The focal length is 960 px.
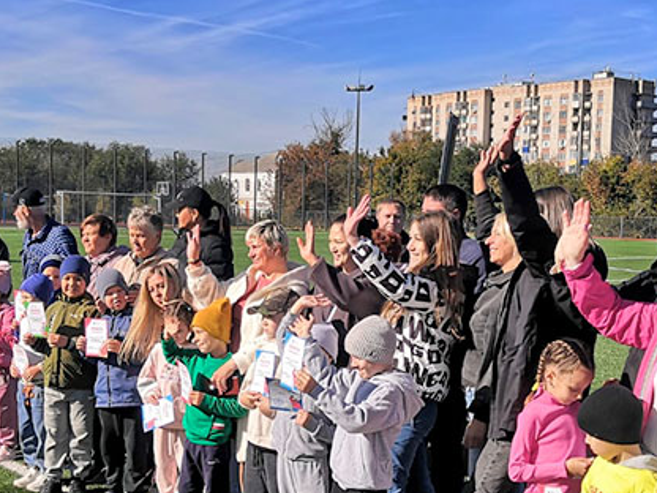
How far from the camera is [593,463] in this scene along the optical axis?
3.53 meters

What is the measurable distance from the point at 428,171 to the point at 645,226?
14938 millimetres

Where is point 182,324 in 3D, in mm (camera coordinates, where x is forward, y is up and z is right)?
(5532, -454, -841)

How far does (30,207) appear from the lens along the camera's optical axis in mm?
8100

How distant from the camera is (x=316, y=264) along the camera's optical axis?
16.1 feet

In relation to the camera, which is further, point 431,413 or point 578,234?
point 431,413

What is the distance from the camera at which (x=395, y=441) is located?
15.7 ft

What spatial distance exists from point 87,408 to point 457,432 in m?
2.64

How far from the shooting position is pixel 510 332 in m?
4.28

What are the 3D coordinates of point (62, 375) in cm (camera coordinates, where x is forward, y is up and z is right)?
(631, -85, -176)

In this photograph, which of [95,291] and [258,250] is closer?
[258,250]

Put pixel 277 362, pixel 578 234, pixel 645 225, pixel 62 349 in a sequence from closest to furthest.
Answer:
pixel 578 234 < pixel 277 362 < pixel 62 349 < pixel 645 225

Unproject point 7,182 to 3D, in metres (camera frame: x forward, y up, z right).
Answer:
(52.05, 3.37, -17.22)

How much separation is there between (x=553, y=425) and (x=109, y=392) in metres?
3.37

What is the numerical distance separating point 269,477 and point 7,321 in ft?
10.2

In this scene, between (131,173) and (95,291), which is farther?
(131,173)

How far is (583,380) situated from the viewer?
12.6ft

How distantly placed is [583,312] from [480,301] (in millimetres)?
644

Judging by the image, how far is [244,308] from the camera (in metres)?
5.55

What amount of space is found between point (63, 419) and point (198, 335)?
1702 millimetres

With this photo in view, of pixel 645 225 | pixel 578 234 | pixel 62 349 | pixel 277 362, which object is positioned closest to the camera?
pixel 578 234

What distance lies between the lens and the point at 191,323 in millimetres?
5541

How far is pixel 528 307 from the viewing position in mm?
4203
